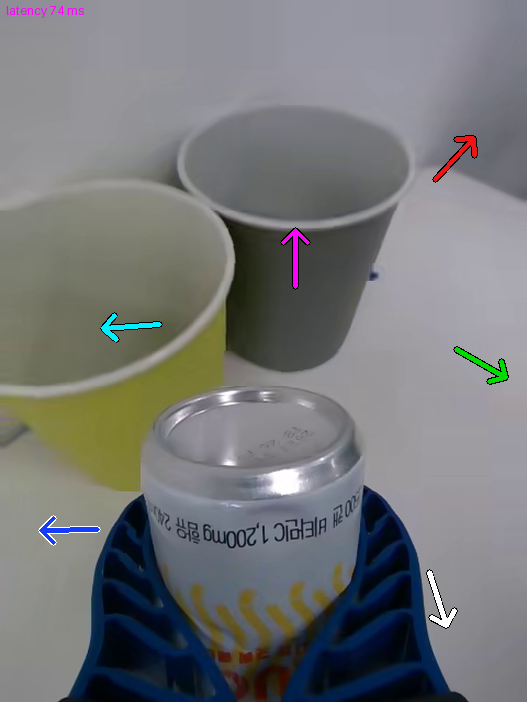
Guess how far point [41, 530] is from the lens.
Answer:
16.1 inches
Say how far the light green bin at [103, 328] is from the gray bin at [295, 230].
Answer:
9.3 inches
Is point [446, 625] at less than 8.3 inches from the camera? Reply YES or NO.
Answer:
NO
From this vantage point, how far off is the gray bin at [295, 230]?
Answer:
12.7 inches
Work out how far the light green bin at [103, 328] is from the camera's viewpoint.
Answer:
17.6 inches
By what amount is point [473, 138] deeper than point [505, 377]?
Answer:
11.7 inches
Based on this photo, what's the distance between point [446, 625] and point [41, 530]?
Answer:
14.7 inches
